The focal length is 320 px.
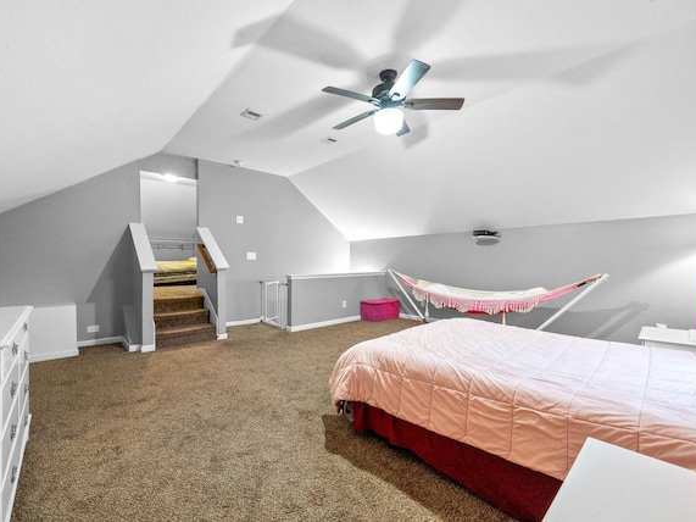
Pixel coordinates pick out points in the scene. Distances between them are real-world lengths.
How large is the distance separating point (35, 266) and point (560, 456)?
4.88 metres

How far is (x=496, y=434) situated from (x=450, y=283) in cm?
381

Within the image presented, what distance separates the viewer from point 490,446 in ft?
4.55

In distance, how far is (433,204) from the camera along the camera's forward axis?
4604mm

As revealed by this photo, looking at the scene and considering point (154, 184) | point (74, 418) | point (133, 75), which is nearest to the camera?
point (133, 75)

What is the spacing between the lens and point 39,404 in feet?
7.30

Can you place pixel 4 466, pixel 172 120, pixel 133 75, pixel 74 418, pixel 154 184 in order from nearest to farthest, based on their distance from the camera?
pixel 4 466 → pixel 133 75 → pixel 74 418 → pixel 172 120 → pixel 154 184

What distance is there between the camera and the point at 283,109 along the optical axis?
2.96m

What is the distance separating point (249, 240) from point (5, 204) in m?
2.73

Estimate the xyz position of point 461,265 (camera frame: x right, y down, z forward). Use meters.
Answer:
(1.73, 0.06, 4.93)

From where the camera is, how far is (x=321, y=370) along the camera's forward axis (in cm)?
300

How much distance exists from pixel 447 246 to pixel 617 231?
203 cm

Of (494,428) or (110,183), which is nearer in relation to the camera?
(494,428)

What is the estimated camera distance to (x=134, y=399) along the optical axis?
7.71 feet

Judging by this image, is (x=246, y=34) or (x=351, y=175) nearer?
(x=246, y=34)

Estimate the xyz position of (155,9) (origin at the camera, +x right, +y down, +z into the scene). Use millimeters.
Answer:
(-790, -1029, 1269)

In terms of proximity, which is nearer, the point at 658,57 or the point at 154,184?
the point at 658,57

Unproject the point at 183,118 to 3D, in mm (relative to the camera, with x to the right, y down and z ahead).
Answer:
(-1507, -1295, 2839)

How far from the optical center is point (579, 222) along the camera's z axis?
12.8 ft

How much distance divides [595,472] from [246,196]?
5084 mm

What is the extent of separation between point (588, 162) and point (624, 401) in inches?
106

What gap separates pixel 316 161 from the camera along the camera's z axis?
4.65 metres

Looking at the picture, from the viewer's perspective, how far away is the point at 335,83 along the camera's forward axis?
2.57m
